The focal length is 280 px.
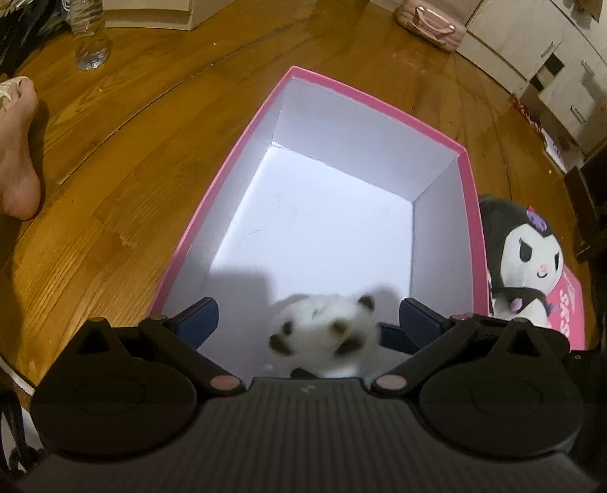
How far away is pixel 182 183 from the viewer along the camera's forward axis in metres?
0.264

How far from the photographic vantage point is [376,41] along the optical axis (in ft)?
2.073

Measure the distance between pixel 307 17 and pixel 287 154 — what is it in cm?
55.9

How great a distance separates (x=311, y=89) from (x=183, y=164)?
0.499ft

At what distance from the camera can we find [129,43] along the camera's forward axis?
36.1 centimetres

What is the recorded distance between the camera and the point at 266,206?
0.913ft

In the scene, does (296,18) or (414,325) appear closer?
(414,325)

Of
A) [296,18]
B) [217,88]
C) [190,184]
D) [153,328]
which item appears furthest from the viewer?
[296,18]

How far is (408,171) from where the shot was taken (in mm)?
304

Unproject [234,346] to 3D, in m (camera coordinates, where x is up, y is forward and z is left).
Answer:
(-0.086, 0.209, 0.057)

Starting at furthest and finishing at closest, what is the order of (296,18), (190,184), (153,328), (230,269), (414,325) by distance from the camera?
(296,18), (190,184), (230,269), (414,325), (153,328)

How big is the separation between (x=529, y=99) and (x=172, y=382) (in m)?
1.511

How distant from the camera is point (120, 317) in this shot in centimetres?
19.0

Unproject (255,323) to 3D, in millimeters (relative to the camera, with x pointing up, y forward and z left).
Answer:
(-70, 223, 42)

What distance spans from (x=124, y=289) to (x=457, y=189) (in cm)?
31.7

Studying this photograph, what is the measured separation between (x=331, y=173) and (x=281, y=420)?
0.982 feet

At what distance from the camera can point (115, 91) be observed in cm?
29.7

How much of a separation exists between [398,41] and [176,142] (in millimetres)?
784

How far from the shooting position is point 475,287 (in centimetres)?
18.3

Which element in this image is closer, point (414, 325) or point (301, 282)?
point (414, 325)

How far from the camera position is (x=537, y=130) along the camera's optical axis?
82.3cm

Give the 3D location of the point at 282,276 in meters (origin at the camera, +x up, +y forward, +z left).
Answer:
(-0.034, 0.249, 0.022)
